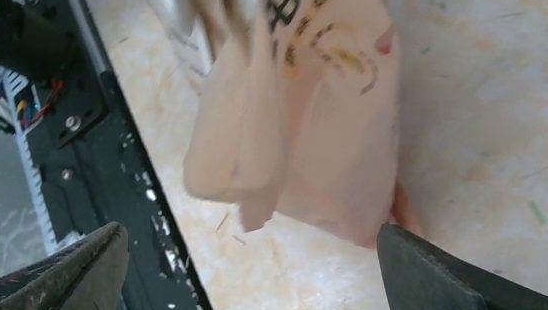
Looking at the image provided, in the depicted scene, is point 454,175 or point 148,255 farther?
point 148,255

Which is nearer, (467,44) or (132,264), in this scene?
(467,44)

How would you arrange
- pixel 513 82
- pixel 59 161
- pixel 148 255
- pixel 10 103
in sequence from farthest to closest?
pixel 10 103
pixel 59 161
pixel 148 255
pixel 513 82

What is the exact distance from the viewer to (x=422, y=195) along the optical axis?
11.16 inches

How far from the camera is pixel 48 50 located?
0.417 m

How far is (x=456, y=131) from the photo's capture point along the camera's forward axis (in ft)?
0.935

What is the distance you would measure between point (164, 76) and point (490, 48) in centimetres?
26.7

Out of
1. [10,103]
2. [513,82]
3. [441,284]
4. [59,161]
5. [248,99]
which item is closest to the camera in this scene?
[441,284]

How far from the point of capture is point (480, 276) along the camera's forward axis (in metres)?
0.097

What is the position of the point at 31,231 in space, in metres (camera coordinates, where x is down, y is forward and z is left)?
(0.074, 0.411, 0.235)

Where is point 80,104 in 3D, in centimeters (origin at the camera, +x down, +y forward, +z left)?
(-4.9, 42.3, 19.0)

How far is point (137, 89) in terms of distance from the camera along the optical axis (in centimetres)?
40.9

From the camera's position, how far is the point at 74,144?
0.417 metres

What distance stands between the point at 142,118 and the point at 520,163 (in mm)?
305

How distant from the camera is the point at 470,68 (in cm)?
29.2

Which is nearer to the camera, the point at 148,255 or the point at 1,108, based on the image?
the point at 148,255

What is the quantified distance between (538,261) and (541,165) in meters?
0.057

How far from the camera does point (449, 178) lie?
0.279 m

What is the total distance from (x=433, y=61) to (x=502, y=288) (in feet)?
0.786

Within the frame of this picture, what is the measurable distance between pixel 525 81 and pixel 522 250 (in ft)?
0.348

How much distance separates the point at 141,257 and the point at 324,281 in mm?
158

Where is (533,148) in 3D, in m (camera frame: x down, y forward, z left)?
(-0.004, 0.265, -0.158)

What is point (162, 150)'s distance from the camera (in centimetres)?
37.9
